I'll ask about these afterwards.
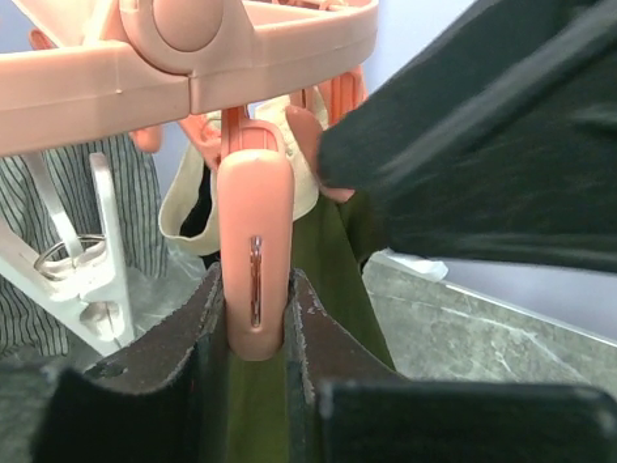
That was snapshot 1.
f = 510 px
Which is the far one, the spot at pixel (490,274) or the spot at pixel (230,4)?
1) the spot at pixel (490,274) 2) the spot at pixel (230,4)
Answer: 1
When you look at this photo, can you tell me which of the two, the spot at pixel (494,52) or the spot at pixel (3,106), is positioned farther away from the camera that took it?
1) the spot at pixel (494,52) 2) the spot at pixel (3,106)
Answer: 1
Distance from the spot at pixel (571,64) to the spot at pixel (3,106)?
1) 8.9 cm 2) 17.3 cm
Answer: 1
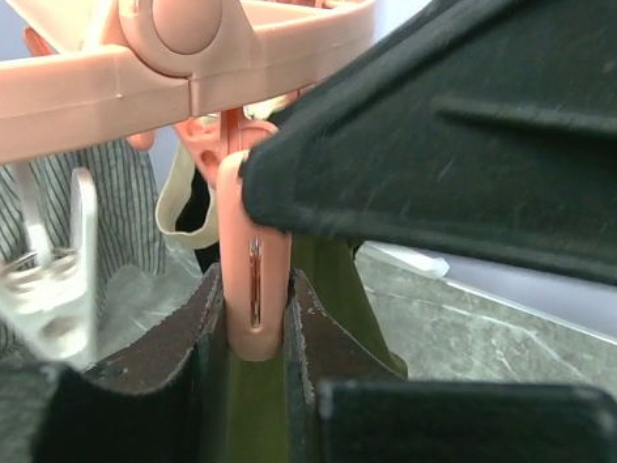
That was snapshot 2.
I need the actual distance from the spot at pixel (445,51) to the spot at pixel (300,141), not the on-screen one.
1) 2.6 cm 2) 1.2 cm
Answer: 1
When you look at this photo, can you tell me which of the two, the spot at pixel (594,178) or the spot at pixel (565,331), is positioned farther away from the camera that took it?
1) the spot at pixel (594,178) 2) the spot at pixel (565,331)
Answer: 2
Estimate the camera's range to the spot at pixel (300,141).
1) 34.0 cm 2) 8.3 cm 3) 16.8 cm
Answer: 2
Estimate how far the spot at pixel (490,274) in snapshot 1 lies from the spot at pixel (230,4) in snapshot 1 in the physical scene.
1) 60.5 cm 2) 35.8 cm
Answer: 1
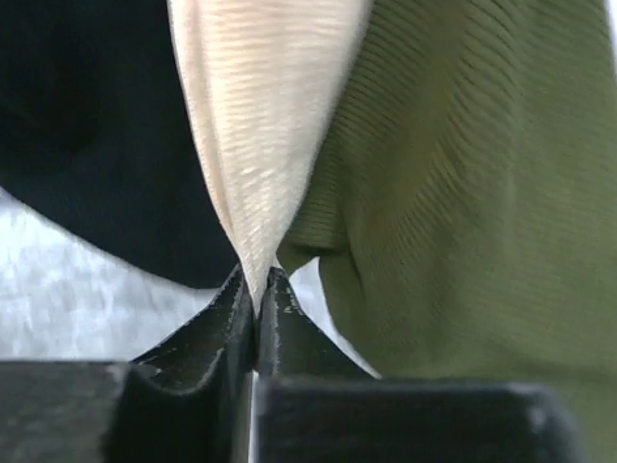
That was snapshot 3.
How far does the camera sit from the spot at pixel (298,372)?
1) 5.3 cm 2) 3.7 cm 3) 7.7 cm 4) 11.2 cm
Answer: 3
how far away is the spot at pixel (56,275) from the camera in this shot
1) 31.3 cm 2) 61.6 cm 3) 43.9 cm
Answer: 3
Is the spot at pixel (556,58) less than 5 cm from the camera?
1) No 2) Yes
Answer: 1
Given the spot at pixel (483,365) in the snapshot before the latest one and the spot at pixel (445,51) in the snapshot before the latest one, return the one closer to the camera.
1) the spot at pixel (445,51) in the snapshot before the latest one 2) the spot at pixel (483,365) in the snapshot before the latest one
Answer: 1
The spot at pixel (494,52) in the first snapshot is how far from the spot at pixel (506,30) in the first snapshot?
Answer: 0.6 cm
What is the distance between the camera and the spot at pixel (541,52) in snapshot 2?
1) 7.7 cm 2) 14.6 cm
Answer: 1
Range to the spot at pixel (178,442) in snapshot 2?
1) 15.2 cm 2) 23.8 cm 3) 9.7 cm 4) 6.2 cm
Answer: 4
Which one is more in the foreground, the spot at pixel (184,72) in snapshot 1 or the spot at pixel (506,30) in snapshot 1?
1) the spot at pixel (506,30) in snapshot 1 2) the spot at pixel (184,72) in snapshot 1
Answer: 2
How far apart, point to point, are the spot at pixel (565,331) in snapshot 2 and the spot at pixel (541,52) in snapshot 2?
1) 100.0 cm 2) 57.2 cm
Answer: 2
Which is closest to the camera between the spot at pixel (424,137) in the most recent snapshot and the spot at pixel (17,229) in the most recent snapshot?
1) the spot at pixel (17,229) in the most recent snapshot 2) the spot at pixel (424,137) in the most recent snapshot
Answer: 2
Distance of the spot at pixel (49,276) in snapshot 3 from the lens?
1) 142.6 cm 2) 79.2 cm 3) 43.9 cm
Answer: 3
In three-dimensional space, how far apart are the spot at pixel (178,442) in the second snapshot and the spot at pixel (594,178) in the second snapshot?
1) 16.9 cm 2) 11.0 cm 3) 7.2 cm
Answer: 3
